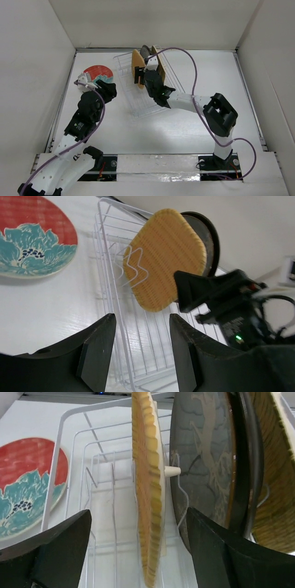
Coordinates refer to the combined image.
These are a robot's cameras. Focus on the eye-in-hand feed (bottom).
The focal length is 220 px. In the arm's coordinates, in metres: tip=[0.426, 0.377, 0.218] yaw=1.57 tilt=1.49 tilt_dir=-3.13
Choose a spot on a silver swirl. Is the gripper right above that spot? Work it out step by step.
Silver swirl: at (208, 452)
Where the gripper would land: (165, 576)
Offset right in the picture ≈ 0.060 m
Offset up in the picture ≈ 0.071 m
Picture right, in the arm's axes = (cos(yaw), sin(yaw)) = (cos(1.57), sin(1.57)) = (0.001, 1.000)
Picture up, in the arm's axes = (-sin(yaw), cos(yaw)) = (-1.000, 0.001)
Move = offset right * picture right + offset up * picture up = 0.060 * (0.001, 1.000) + 0.071 * (-1.000, 0.001) = (-0.071, 0.060) m
New position = tip + move = (0.426, 0.377) + (-0.071, 0.060) = (0.355, 0.437) m
Distance to move = sqrt((-0.071)^2 + 0.060^2) = 0.093 m
Lined up (within 0.02 m)? 0.093 >= 0.02, so no
